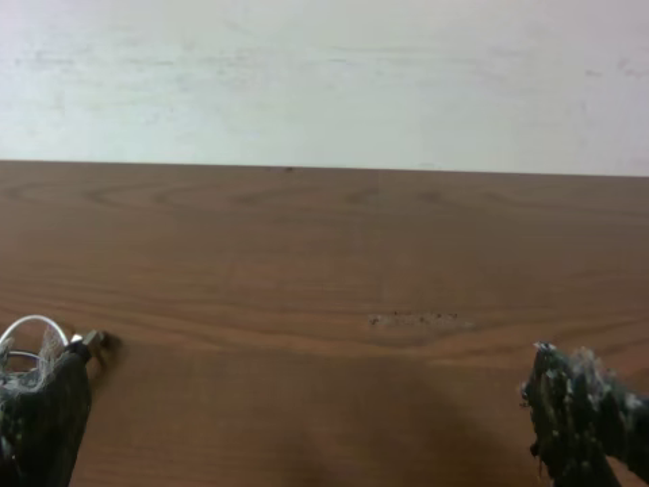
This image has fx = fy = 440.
Between the faint scuff seen at (419, 321) and point (203, 52), the more distant from the lens is point (203, 52).
The z-distance from the camera to point (319, 268) is 41.3 centimeters.
Measured from the camera, point (131, 355) is 31.7 centimeters away.
Point (185, 240) and point (195, 131) differ in depth, and the closer of them is point (185, 240).
From where the picture was taken, point (350, 390) is about 29.8 centimeters away.
Seen from the camera, point (590, 103) lies at a depth of 55.9 centimeters.
Between point (185, 240) and the faint scuff seen at (419, 321), the distance is 24.8 centimeters.
